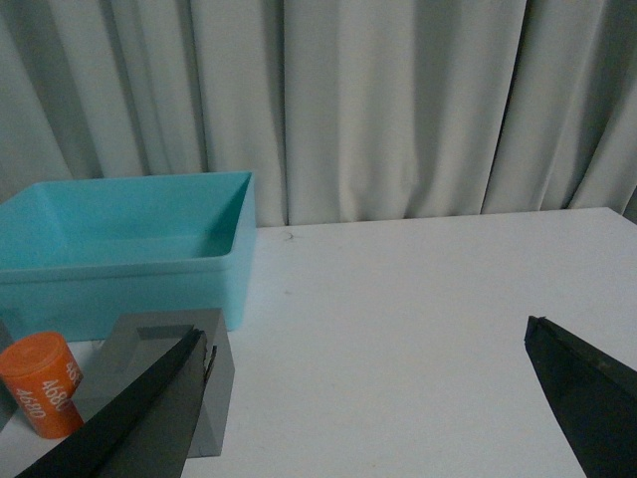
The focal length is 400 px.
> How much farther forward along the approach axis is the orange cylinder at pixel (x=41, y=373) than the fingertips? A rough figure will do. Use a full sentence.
The gripper's remaining advance to be level with the orange cylinder at pixel (x=41, y=373) is 0.14 m.
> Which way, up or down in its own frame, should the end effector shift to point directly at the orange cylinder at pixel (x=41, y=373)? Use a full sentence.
To aim directly at the orange cylinder at pixel (x=41, y=373), the end effector must shift, in its own frame, down.
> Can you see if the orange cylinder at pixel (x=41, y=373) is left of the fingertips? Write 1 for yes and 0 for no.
1
